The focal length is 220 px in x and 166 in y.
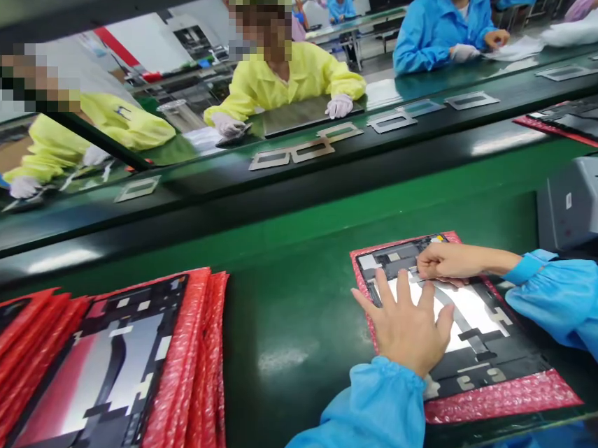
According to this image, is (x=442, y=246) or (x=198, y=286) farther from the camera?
(x=198, y=286)

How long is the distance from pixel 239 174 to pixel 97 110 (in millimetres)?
710

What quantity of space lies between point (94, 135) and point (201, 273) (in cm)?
83.7

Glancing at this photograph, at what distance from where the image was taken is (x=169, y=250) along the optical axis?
2.083 ft

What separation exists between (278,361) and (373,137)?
2.442ft

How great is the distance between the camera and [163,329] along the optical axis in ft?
1.123

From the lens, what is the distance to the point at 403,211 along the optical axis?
40.6 centimetres

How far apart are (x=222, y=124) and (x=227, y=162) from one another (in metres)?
0.183

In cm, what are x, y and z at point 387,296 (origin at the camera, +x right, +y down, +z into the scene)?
(11.9, 12.9, 27.4)

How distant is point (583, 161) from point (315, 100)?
112.3 cm

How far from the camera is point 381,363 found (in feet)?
0.719

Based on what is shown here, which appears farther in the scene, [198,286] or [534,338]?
[198,286]

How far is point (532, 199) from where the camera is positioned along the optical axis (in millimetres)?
299

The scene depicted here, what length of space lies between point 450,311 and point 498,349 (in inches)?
2.74

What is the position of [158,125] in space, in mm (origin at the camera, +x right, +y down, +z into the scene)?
(-578, -571, 1165)

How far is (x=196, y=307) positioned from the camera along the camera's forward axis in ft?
1.176

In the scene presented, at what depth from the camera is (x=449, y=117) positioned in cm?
58.9

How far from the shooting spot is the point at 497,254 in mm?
203

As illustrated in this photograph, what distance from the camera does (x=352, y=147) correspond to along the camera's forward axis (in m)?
0.650

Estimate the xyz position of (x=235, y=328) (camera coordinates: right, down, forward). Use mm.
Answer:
(-95, 224, 390)
